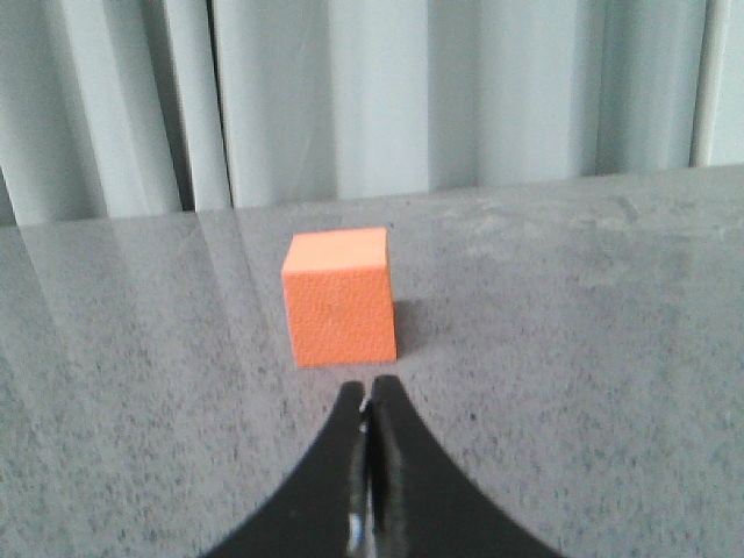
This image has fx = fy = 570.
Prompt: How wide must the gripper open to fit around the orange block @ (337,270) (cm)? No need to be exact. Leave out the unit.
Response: 6

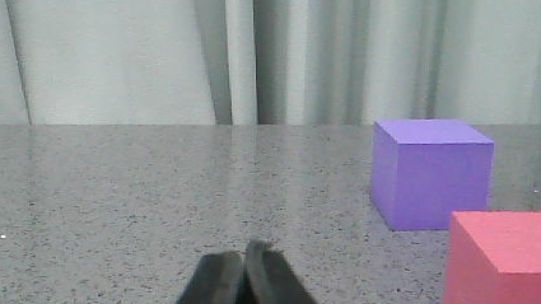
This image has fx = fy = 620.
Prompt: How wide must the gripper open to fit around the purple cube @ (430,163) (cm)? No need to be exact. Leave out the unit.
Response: 8

